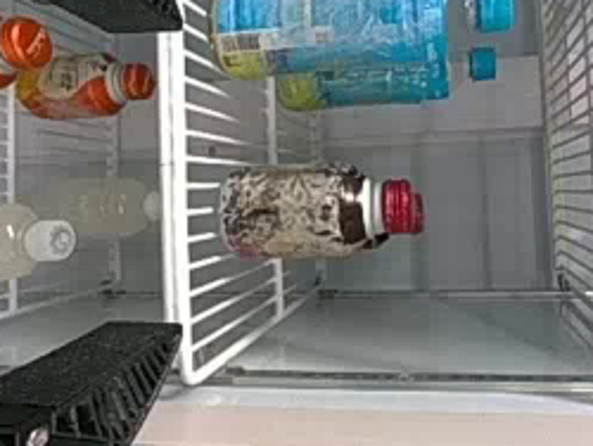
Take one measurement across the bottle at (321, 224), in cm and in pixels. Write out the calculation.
Real size ≈ 6.1 cm
Opposite edges: (321, 167), (321, 257)
Apparent size = 257 - 167 = 90 px
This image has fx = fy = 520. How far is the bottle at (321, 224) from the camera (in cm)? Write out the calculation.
Depth = focal length * real size / apparent size = 520 * 6.1 / 90 = 35.2 cm
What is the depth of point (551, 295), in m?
0.556
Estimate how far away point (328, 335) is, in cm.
44.1
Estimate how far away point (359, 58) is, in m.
0.355
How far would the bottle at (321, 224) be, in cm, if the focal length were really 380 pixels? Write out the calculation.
Depth = focal length * real size / apparent size = 380 * 6.1 / 90 = 25.8 cm
